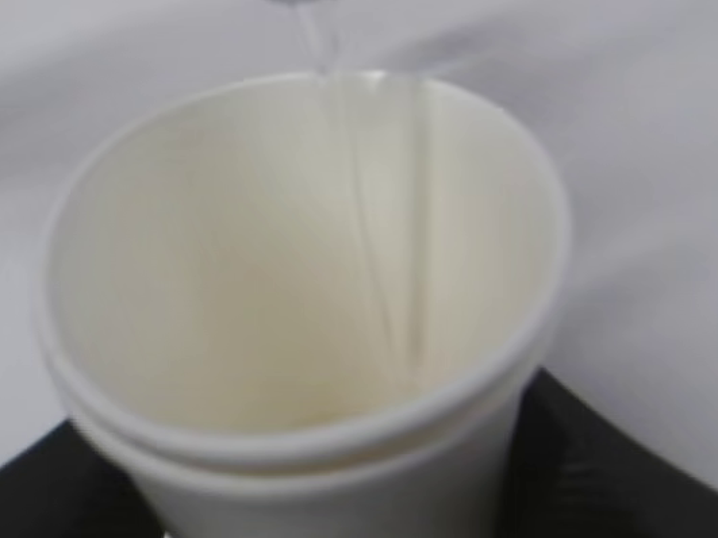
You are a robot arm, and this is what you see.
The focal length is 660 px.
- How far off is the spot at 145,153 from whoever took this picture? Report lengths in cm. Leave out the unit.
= 10
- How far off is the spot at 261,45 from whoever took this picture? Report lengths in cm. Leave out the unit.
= 37
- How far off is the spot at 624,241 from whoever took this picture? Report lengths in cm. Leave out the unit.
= 23
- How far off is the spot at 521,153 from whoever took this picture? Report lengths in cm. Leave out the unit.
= 9
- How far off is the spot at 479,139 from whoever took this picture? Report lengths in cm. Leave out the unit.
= 10
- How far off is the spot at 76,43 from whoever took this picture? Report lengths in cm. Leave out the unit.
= 41
